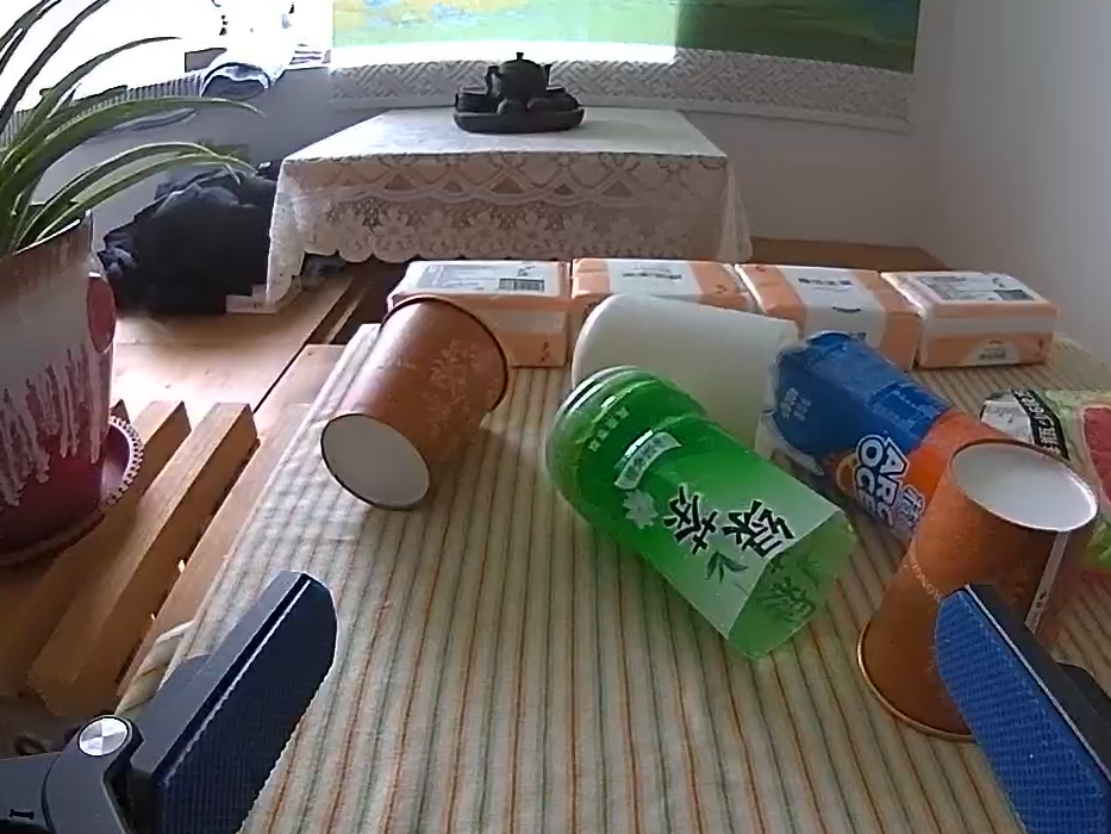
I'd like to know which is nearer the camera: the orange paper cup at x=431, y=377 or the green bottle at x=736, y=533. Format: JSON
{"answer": "green bottle"}

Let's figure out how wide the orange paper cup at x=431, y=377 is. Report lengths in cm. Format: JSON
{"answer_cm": 5.9}

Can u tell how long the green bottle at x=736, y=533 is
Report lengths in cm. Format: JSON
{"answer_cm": 12.9}

